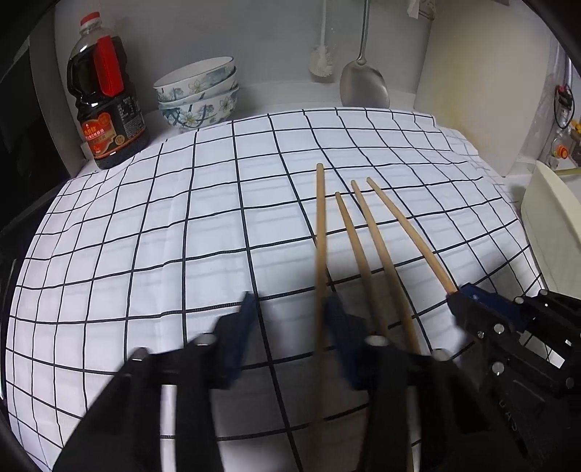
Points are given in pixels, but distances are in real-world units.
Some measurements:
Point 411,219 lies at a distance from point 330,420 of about sixteen centimetres.
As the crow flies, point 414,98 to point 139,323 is sixty centimetres.
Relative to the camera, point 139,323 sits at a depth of eleven centimetres.
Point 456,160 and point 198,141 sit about thirty-five centimetres from each other.
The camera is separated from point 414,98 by thirty-seven centimetres.
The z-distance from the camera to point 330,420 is eight centimetres.
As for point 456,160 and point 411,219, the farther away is point 456,160.
